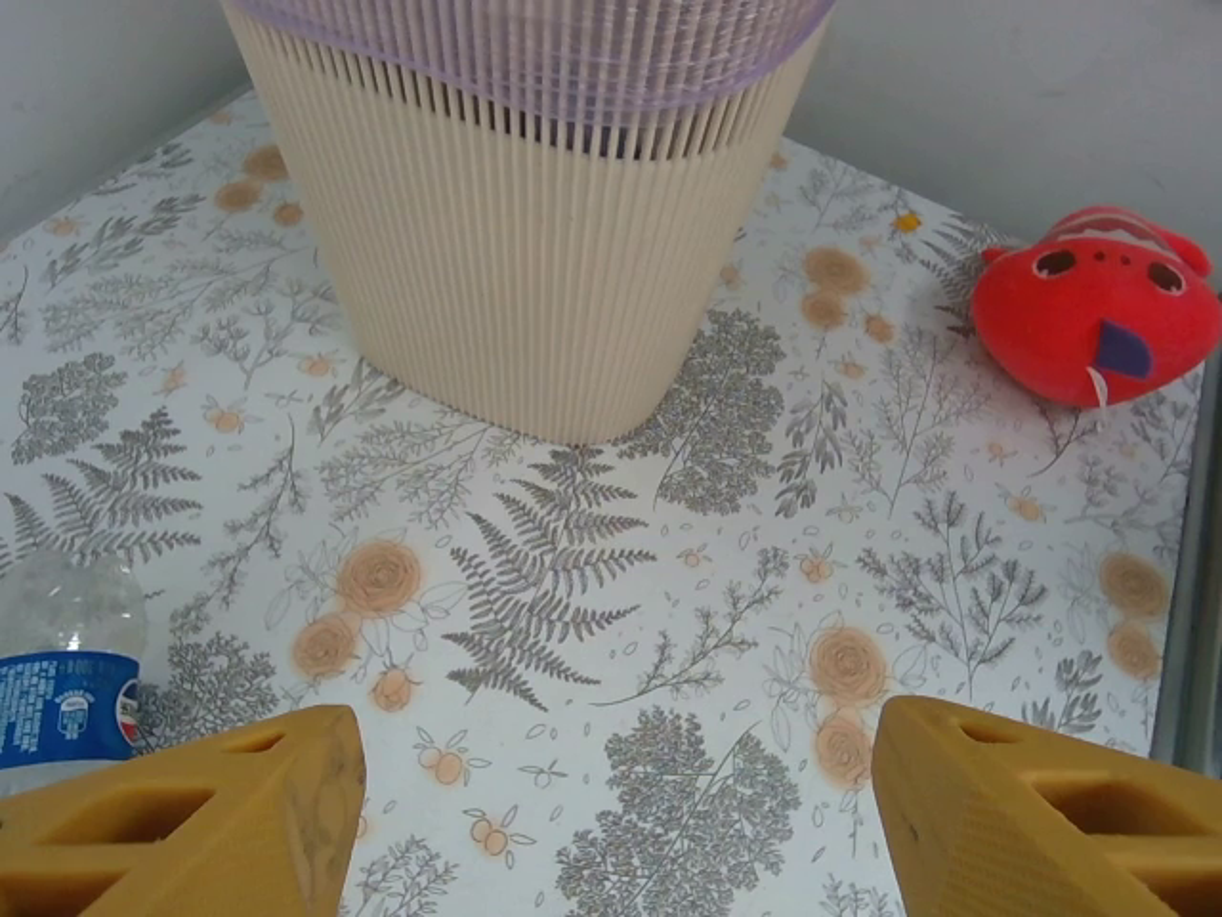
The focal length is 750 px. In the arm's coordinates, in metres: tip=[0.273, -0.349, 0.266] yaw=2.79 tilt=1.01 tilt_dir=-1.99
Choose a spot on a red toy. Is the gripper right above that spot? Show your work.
Red toy: pixel (1093, 306)
Where the gripper would land: (558, 875)
Error right in the picture ≈ 0.286 m
Error up in the picture ≈ 0.270 m
Picture right, in the arm's axes = (cos(yaw), sin(yaw)) = (cos(2.79), sin(2.79)) = (-0.939, 0.344)
Picture up, in the arm's axes = (-sin(yaw), cos(yaw)) = (-0.344, -0.939)
Move = error right × picture right + error up × picture up = 0.286 × (-0.939, 0.344) + 0.270 × (-0.344, -0.939) = (-0.361, -0.155) m
New position = tip + move = (0.273, -0.349) + (-0.361, -0.155) = (-0.088, -0.504) m
Length of the move = √((-0.361)² + (-0.155)²) = 0.393 m
Lined up (within 0.02 m)? 0.393 ≥ 0.02, so no
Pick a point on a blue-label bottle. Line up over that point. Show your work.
Blue-label bottle: pixel (67, 669)
Where the gripper would land: (558, 875)
Error right in the picture ≈ -0.191 m
Error up in the picture ≈ 0.065 m
Picture right, in the arm's axes = (cos(yaw), sin(yaw)) = (cos(2.79), sin(2.79)) = (-0.939, 0.344)
Picture up, in the arm's axes = (-sin(yaw), cos(yaw)) = (-0.344, -0.939)
Move = error right × picture right + error up × picture up = -0.191 × (-0.939, 0.344) + 0.065 × (-0.344, -0.939) = (0.157, -0.127) m
New position = tip + move = (0.273, -0.349) + (0.157, -0.127) = (0.430, -0.476) m
Length of the move = √(0.157² + (-0.127)²) = 0.202 m
Lined up before moving (within 0.02 m)? 0.202 ≥ 0.02, so no
